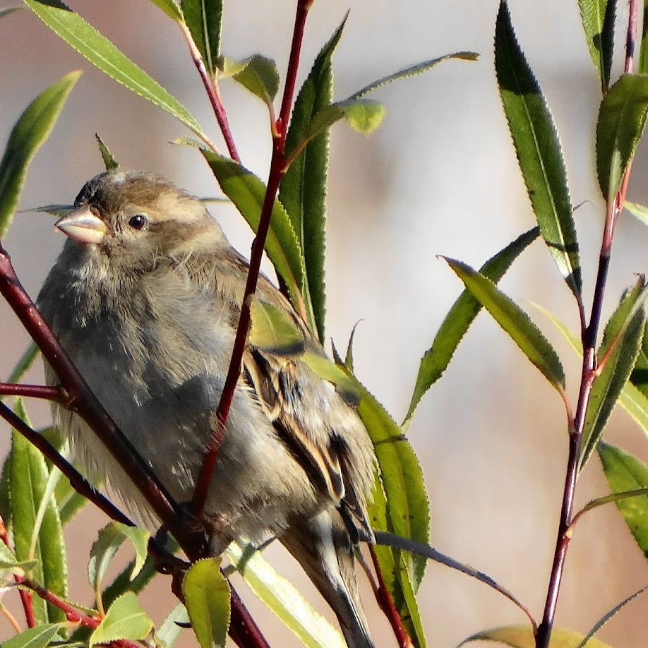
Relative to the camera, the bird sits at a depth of 45.4 centimeters.
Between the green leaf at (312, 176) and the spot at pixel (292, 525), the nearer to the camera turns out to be the green leaf at (312, 176).
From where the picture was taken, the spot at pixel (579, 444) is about 36.0 centimeters away.
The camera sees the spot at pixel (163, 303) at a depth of 47.4 centimeters.
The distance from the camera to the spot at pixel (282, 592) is 40.1 centimeters.
